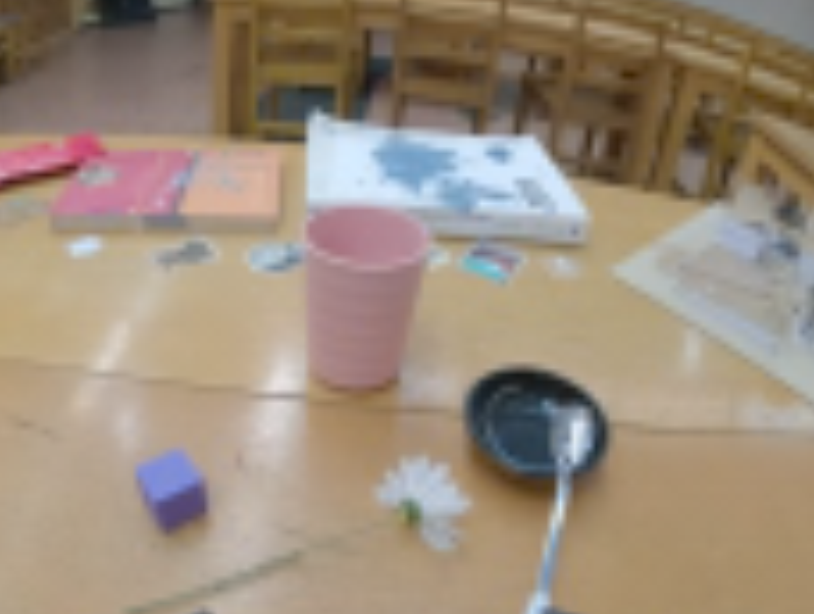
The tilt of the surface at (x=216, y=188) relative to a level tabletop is 1°.
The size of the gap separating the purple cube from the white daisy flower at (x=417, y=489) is 9.7 cm.
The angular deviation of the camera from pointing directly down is 55°.
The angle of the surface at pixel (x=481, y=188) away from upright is 87°.
